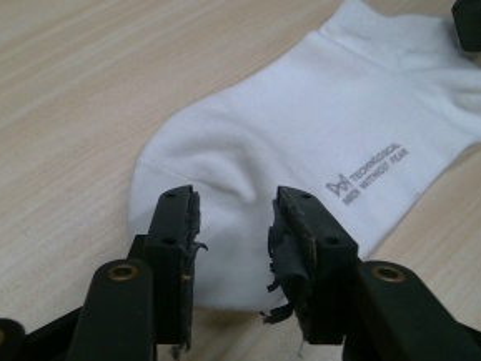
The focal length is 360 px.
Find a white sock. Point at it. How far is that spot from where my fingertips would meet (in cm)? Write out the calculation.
Where the fingertips would meet: pixel (235, 223), depth: about 11.4 cm
White sock: pixel (345, 125), depth: about 15.1 cm
Ahead = object depth - fingertip depth = 15.1 - 11.4 = 3.7 cm
Right of the fingertips: about 4.9 cm
Down from the fingertips: about -3.9 cm
Distance = sqrt(ahead^2 + right^2 + down^2) = sqrt(3.7^2 + 4.9^2 + (-3.9)^2) = 7.3 cm
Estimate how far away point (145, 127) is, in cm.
13.9
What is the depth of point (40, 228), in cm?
11.6
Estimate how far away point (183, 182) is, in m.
0.114
